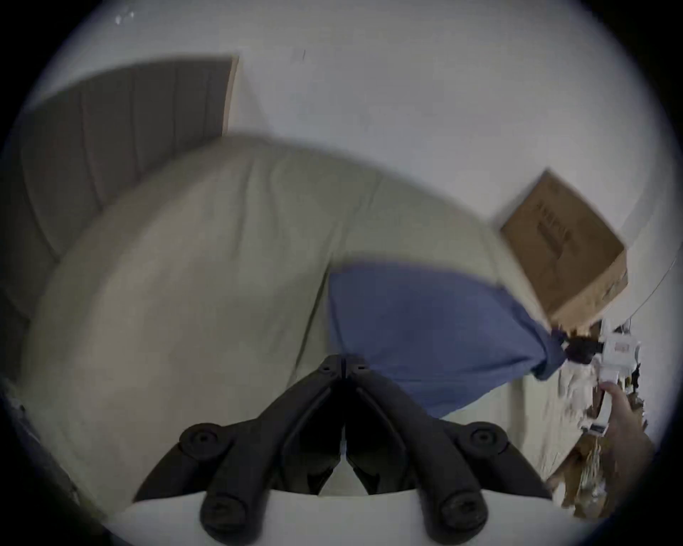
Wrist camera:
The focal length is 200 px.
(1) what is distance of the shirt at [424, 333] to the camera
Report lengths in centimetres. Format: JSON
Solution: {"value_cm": 26.7}
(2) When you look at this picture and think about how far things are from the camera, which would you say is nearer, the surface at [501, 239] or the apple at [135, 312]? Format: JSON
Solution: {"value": null}
